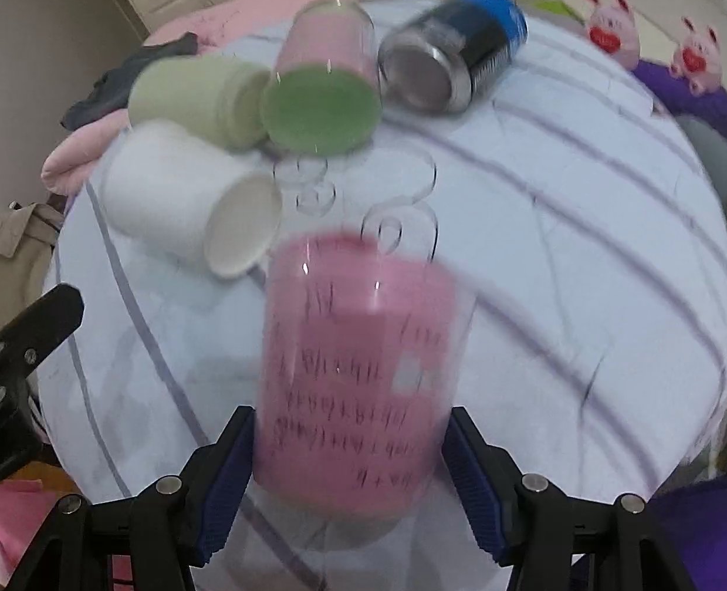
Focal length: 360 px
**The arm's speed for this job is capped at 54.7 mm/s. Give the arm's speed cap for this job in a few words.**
54.7 mm/s

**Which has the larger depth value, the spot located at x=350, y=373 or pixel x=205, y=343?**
pixel x=205, y=343

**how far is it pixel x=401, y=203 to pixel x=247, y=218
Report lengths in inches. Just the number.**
2.9

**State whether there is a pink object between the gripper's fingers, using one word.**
Yes

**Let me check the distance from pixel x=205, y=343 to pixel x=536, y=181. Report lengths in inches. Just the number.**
7.1

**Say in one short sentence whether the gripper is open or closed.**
The gripper is open, with its fingers apart.

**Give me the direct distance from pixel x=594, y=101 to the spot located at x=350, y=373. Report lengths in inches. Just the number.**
9.8

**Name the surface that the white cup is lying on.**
a round white table

